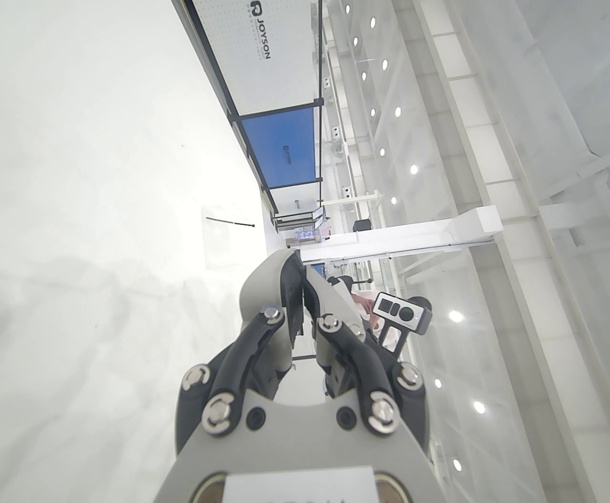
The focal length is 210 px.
which is nearer, pixel x=467, y=364 or pixel x=220, y=55 pixel x=220, y=55
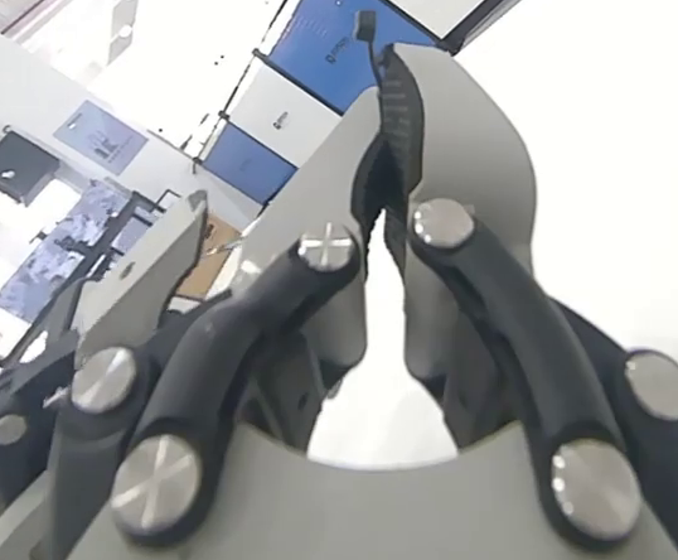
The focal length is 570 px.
which is nearer, pixel x=198, y=40 or pixel x=96, y=530 pixel x=96, y=530
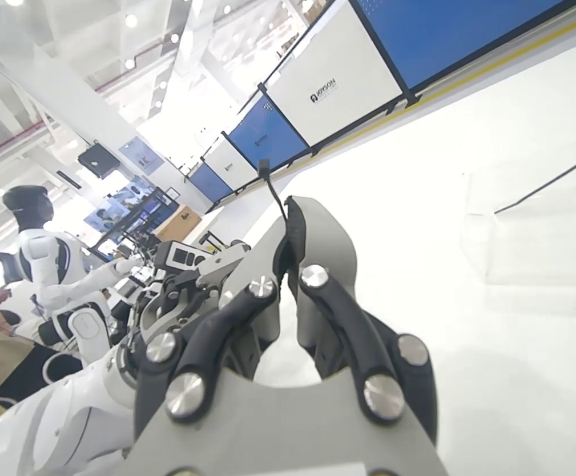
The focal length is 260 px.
which is nearer, pixel x=105, y=128 or pixel x=447, y=202 pixel x=447, y=202
